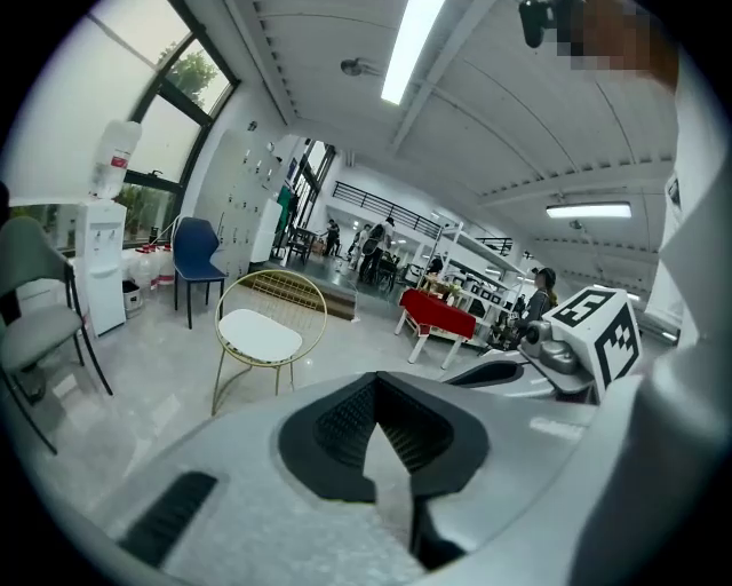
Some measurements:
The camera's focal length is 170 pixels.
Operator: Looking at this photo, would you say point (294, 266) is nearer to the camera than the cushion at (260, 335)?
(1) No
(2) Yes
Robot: 1
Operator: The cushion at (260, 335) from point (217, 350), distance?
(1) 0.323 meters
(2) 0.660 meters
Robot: 2
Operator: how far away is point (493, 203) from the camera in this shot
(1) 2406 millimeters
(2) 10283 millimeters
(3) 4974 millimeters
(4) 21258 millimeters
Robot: 1
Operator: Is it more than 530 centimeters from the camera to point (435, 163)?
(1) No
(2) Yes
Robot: 1
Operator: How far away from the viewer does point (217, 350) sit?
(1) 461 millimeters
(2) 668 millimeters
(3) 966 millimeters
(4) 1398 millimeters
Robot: 3
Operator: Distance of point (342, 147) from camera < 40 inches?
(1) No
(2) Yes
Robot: 1
